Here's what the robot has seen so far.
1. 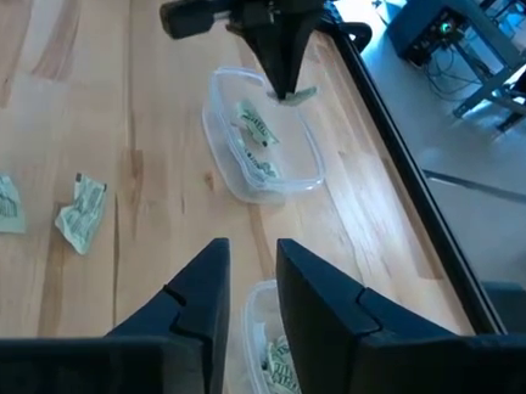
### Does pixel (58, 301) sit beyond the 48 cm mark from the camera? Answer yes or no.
no

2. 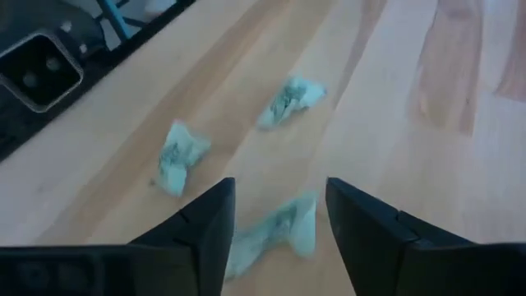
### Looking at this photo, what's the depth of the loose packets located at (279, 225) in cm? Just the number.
13.2

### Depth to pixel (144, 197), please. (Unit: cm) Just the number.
15.8

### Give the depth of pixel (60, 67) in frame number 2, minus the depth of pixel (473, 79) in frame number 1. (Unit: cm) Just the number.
-331.6

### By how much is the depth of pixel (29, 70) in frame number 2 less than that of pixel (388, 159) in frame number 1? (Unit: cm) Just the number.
36.5

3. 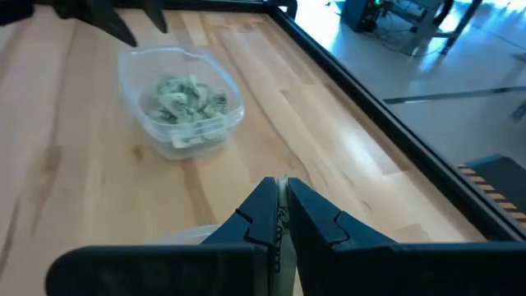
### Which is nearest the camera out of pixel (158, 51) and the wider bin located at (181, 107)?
wider bin located at (181, 107)

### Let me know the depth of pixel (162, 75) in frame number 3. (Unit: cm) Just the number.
30.6

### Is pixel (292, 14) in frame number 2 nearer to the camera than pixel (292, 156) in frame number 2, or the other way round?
pixel (292, 156) in frame number 2

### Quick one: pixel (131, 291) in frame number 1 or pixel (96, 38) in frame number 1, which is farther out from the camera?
pixel (96, 38) in frame number 1

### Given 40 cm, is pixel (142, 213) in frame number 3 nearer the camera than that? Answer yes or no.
yes

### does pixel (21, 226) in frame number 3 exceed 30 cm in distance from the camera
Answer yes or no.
no

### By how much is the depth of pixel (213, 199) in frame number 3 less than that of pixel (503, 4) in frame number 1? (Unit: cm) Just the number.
316.7

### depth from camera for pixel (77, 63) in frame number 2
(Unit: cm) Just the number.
20.1

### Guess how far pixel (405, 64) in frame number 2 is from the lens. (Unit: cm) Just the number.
21.3

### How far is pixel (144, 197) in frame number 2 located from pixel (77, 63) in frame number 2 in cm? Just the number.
12.3

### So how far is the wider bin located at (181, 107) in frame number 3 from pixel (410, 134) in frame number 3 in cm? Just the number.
25.1

